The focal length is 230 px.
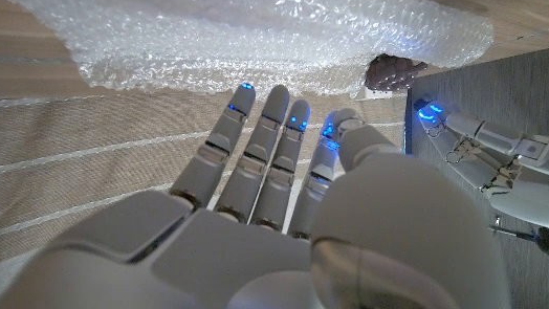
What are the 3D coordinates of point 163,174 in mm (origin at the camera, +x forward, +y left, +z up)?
(596, 277, -48)

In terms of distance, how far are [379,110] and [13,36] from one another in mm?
962

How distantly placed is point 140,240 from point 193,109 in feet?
1.947

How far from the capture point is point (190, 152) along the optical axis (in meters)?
0.620

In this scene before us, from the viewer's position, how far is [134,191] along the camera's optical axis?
569 mm

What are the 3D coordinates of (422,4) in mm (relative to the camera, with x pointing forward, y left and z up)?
(221, -139, 129)

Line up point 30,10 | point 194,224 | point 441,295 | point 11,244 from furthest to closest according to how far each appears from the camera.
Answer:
point 11,244, point 30,10, point 194,224, point 441,295

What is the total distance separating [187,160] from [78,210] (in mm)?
244

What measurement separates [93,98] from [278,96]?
0.554m

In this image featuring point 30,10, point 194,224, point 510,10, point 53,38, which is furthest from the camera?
point 510,10

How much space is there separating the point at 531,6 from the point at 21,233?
88.3 cm

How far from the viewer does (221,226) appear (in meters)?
0.070

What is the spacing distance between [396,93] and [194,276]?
1.071 m

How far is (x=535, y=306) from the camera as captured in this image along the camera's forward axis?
4.452ft

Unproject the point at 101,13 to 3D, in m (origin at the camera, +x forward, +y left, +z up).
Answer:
(0.184, 0.127, 0.096)

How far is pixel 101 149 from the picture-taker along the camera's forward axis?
53.4 cm

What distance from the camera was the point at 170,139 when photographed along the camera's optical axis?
596mm

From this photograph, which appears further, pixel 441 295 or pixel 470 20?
pixel 470 20

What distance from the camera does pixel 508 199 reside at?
20.8 centimetres

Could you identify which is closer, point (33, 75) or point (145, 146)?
point (33, 75)

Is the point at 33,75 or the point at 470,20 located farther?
the point at 33,75

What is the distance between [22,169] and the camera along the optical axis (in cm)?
47.9

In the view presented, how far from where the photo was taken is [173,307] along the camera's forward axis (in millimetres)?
50
